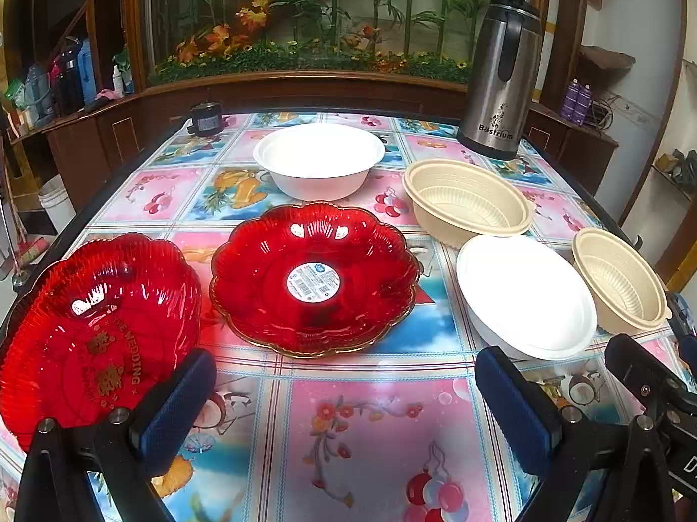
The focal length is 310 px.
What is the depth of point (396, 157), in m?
0.450
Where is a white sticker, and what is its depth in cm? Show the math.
Position in the image: (314, 281)
Opposite edges: (286, 282), (340, 282)
Size in pixels = 340 − 286 = 54 px
True size ≈ 4.5 cm
Distance from the camera = focal length × true size / size in pixels = 310 × 4.5 / 54 = 25.8 cm
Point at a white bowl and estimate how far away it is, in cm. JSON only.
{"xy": [523, 296], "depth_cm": 25.8}
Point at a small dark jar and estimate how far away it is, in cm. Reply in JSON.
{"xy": [205, 118], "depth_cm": 47.6}
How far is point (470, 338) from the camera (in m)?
0.223
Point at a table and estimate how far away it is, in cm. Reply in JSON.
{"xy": [375, 456], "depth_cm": 15.7}
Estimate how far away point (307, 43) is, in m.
1.058
